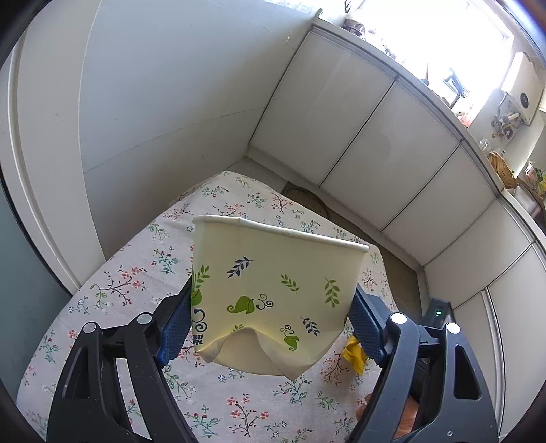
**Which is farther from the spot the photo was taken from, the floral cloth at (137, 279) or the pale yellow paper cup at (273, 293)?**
the floral cloth

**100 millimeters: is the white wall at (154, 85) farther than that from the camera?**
yes

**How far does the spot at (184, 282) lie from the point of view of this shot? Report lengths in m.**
0.250 meters

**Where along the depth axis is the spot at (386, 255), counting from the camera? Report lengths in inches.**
40.2 inches

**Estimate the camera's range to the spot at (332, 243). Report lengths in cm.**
9.3 centimeters

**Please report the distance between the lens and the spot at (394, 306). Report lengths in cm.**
40.0 centimeters

